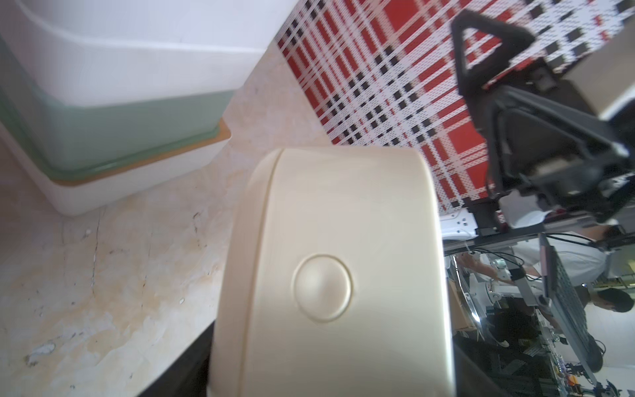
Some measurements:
| depth at pixel (x=68, y=88) (inches) | 5.8 |
| pixel (x=425, y=104) z distance from camera (inches) | 24.9 |
| pixel (x=509, y=258) depth value (inches) | 26.0 |
| pixel (x=84, y=297) vs pixel (x=172, y=63) farther | pixel (x=84, y=297) |
| depth order pixel (x=252, y=291) vs pixel (x=416, y=120) - farther | pixel (x=416, y=120) |
| 3D dist pixel (x=84, y=297) to pixel (x=172, y=63) (inches) | 11.0 |
| Euclidean distance pixel (x=252, y=291) to pixel (x=416, y=120) (inches) | 28.0 |
